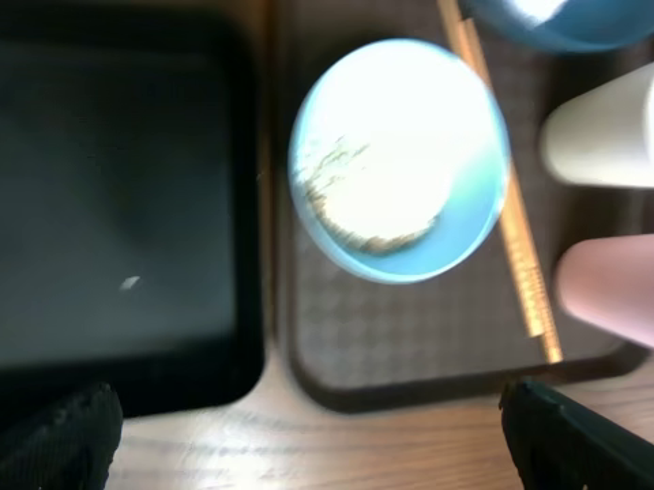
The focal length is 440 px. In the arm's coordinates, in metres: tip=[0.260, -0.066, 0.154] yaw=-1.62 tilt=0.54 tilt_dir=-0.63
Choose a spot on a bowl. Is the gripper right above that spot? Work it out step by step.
Bowl: at (401, 82)
Spot straight below the gripper: (218, 302)
Error right in the image ~ 0.093 m
Error up in the image ~ 0.121 m
Image right, in the arm's axes = (cos(yaw), sin(yaw)) = (cos(-1.62), sin(-1.62)) = (-0.049, -0.999)
Image up, in the arm's axes = (-sin(yaw), cos(yaw)) = (0.999, -0.049)
Move = error right * image right + error up * image up = 0.093 * (-0.049, -0.999) + 0.121 * (0.999, -0.049) = (0.116, -0.099) m
Target = tip + move = (0.260, -0.066) + (0.116, -0.099) = (0.376, -0.165) m
Distance to move = sqrt(0.116**2 + (-0.099)**2) = 0.153 m
Lined up (within 0.02 m)? 0.153 >= 0.02, so no
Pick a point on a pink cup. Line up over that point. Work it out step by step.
Pink cup: at (649, 286)
Spot straight below the gripper: (218, 302)
Error right in the image ~ 0.222 m
Error up in the image ~ 0.011 m
Image right, in the arm's axes = (cos(yaw), sin(yaw)) = (cos(-1.62), sin(-1.62)) = (-0.049, -0.999)
Image up, in the arm's axes = (-sin(yaw), cos(yaw)) = (0.999, -0.049)
Move = error right * image right + error up * image up = 0.222 * (-0.049, -0.999) + 0.011 * (0.999, -0.049) = (0.000, -0.222) m
Target = tip + move = (0.260, -0.066) + (0.000, -0.222) = (0.260, -0.288) m
Distance to move = sqrt(0.000**2 + (-0.222)**2) = 0.222 m
Lined up already (within 0.02 m)? 0.222 >= 0.02, so no
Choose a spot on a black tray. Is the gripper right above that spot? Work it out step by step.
Black tray: at (64, 113)
Spot straight below the gripper: (218, 302)
Error right in the image ~ -0.076 m
Error up in the image ~ 0.096 m
Image right, in the arm's axes = (cos(yaw), sin(yaw)) = (cos(-1.62), sin(-1.62)) = (-0.049, -0.999)
Image up, in the arm's axes = (-sin(yaw), cos(yaw)) = (0.999, -0.049)
Move = error right * image right + error up * image up = -0.076 * (-0.049, -0.999) + 0.096 * (0.999, -0.049) = (0.100, 0.071) m
Target = tip + move = (0.260, -0.066) + (0.100, 0.071) = (0.360, 0.005) m
Distance to move = sqrt(0.100**2 + 0.071**2) = 0.123 m
Lined up (within 0.02 m)? 0.123 >= 0.02, so no
